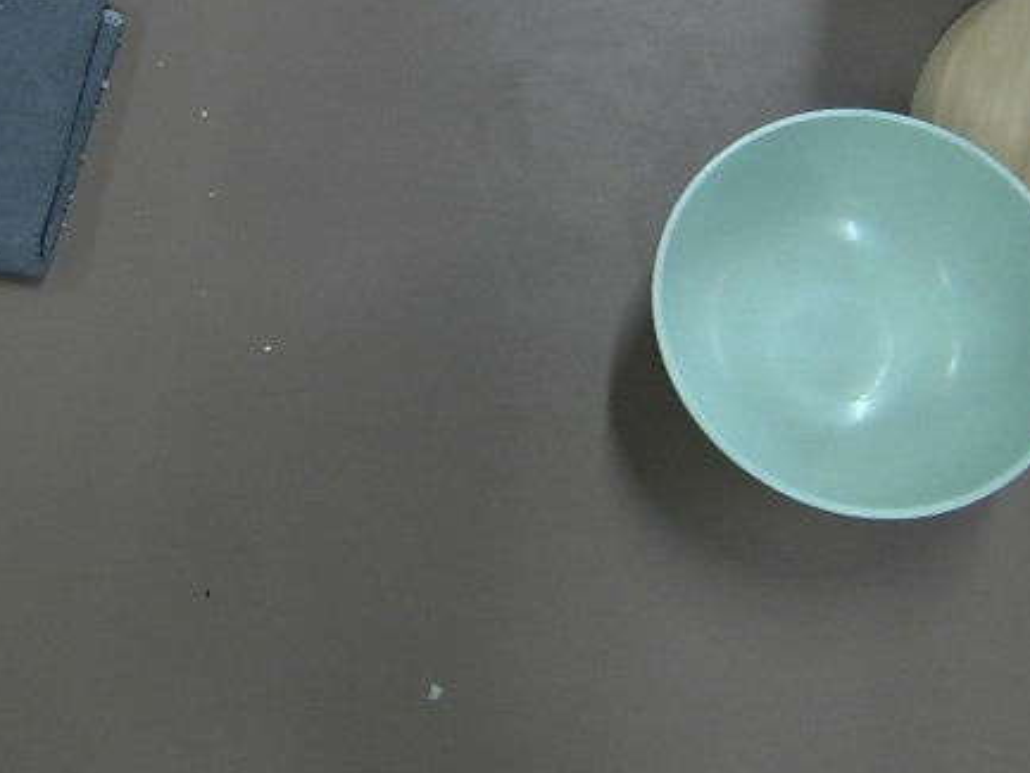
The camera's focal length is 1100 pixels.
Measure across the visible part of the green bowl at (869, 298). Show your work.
Real span ≈ 13.4 cm
Opposite edges: (714, 158), (1023, 468)
Span in the image = √((1023 - 714)² + (468 - 158)²) = 438 px
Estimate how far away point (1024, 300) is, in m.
0.364
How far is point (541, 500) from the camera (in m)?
0.403
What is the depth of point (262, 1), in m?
0.465
